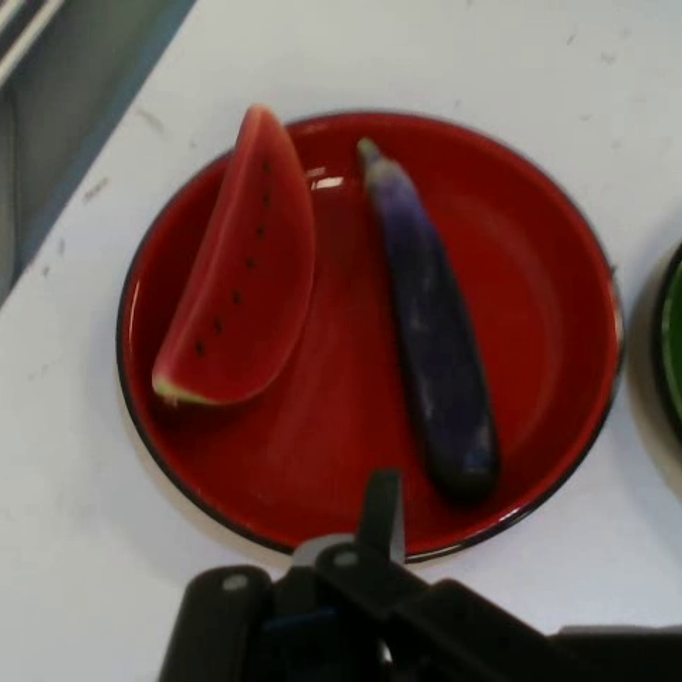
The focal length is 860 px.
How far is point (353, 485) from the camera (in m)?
0.412
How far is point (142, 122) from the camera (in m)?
0.510
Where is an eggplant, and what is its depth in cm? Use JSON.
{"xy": [445, 382], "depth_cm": 39.1}
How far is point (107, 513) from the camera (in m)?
0.411
